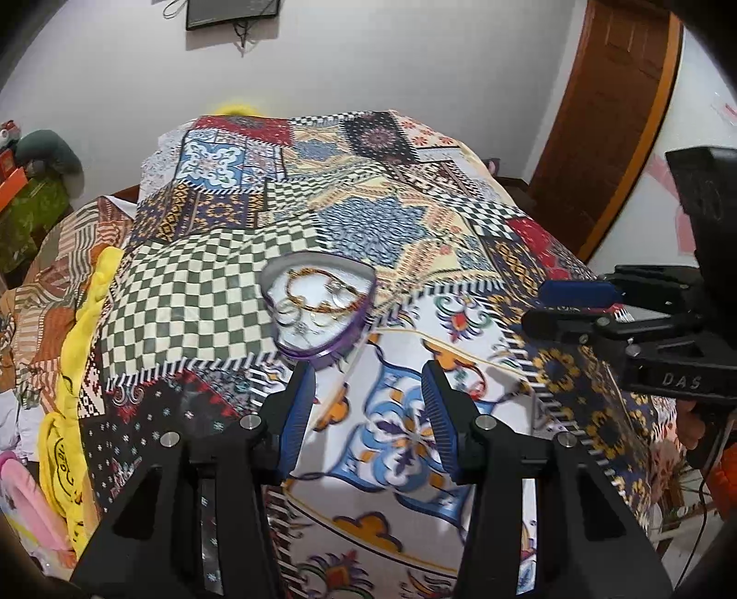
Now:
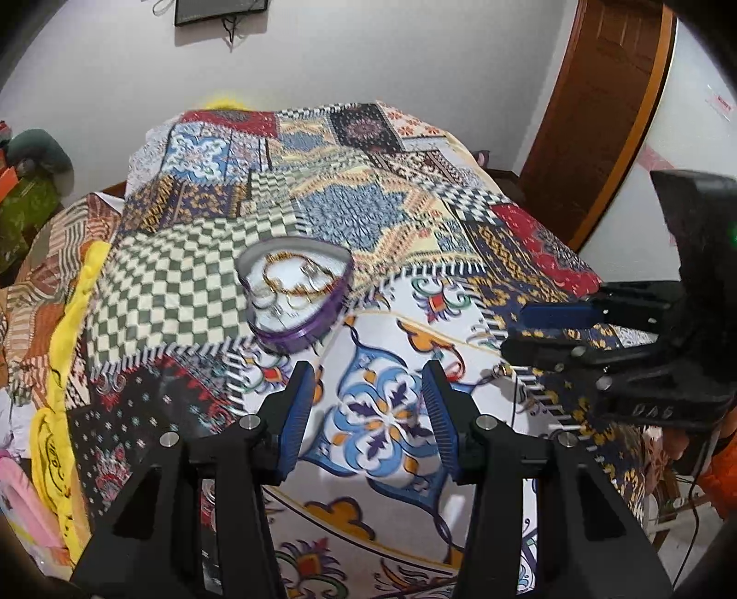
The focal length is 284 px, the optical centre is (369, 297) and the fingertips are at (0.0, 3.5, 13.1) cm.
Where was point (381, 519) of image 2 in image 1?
[408, 531]
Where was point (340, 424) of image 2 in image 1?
[367, 442]
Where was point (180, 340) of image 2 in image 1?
[201, 355]
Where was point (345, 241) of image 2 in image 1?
[367, 257]
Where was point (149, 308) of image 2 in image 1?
[168, 320]
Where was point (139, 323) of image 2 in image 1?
[158, 336]
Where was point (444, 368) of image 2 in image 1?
[467, 385]
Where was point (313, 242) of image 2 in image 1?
[335, 258]
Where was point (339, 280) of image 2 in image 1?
[364, 297]
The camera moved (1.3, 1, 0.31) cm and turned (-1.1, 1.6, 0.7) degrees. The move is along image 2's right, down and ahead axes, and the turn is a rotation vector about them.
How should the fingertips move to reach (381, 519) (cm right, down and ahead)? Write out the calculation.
Match in image 1: (408, 531)
Lens distortion: too large to triangulate
Estimated depth ≈ 11.1 cm
Right of the camera ≈ 0.6 cm
Down from the camera ≈ 11.3 cm
Offset = (right, down, depth) − fingertips = (0.6, 11.3, 11.1) − (0.0, 3.5, 13.1) = (0.6, 7.8, -2.0) cm
Between the fingers? no
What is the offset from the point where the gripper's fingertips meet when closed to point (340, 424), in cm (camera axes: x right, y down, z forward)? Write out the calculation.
Match in image 1: (367, 442)
Lens distortion: too large to triangulate
Estimated depth ≈ 15.7 cm
Right of the camera ≈ -1.8 cm
Down from the camera ≈ 7.6 cm
Offset = (right, down, depth) − fingertips = (-1.8, 7.6, 15.7) − (0.0, 3.5, 13.1) = (-1.8, 4.1, 2.6) cm
Between the fingers? no
